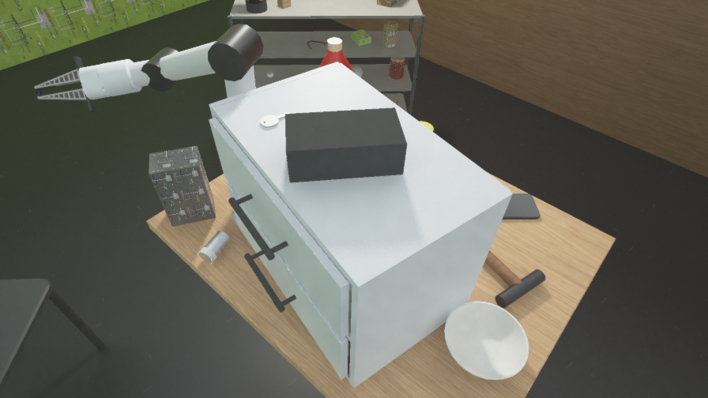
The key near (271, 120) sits 67.8 cm from the camera.
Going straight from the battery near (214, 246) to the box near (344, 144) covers 43.2 cm.
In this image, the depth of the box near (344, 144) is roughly 55.5 cm.
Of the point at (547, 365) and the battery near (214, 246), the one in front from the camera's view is the battery near (214, 246).
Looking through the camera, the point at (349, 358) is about 65.5 cm away.
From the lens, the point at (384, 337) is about 62.9 cm away.
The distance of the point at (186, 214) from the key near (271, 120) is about 36.2 cm.
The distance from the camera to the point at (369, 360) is 65.3 cm.
